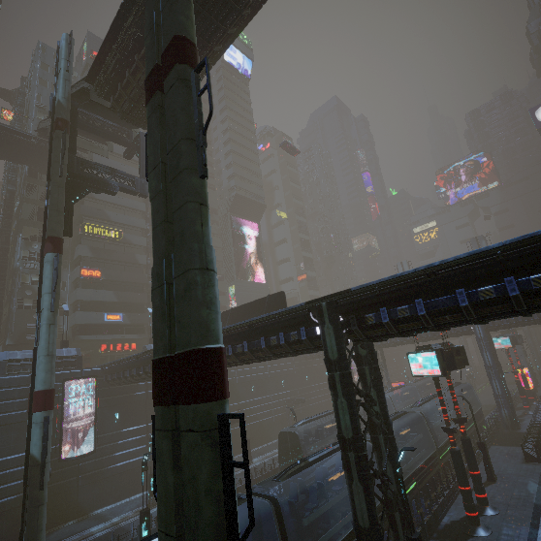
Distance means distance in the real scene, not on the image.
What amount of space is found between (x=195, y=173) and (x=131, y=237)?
143 feet

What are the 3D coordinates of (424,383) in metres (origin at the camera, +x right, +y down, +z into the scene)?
(23.36, 17.17, 45.90)

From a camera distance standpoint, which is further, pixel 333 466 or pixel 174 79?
pixel 333 466

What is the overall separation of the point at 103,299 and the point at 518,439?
161 ft

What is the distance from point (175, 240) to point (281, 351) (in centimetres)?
935

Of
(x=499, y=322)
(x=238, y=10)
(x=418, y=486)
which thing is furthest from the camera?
(x=499, y=322)

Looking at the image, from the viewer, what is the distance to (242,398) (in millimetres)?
41099

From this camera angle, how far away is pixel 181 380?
22.1 ft

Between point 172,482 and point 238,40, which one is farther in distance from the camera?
point 238,40

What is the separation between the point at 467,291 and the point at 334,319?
5099mm

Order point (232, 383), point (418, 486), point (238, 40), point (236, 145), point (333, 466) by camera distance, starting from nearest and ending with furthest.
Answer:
point (418, 486) → point (333, 466) → point (232, 383) → point (236, 145) → point (238, 40)

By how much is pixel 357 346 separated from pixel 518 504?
14543 millimetres

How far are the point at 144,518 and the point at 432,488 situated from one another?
1894 centimetres

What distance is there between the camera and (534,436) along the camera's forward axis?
86.3ft

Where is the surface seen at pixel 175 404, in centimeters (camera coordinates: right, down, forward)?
(-215, 308, 710)

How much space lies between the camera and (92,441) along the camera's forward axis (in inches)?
1108

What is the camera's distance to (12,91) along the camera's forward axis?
51.3 metres

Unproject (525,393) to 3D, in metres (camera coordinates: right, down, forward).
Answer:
(34.07, 16.37, 39.84)

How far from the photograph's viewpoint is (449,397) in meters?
29.3

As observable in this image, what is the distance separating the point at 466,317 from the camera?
32.5ft

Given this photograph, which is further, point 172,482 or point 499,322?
point 499,322

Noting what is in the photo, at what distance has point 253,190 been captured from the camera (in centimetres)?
6965

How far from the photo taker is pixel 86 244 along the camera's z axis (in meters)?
42.9
